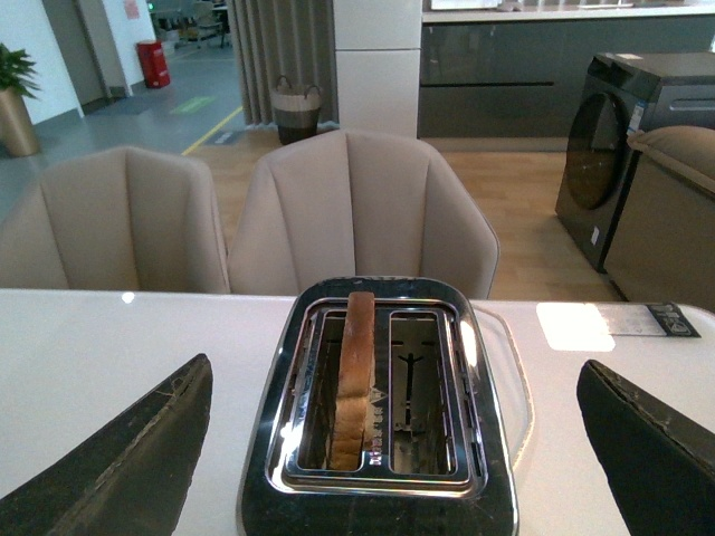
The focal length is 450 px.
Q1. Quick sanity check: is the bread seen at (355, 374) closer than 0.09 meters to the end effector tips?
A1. no

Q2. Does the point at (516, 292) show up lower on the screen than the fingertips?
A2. no

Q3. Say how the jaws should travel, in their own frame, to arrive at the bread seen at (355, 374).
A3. 9 millimeters left, then 117 millimeters down, then 125 millimeters forward

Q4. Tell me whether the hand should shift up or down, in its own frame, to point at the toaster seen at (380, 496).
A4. down

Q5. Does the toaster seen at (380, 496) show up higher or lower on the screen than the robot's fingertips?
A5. lower

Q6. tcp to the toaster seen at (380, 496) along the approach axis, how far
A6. approx. 65 millimeters

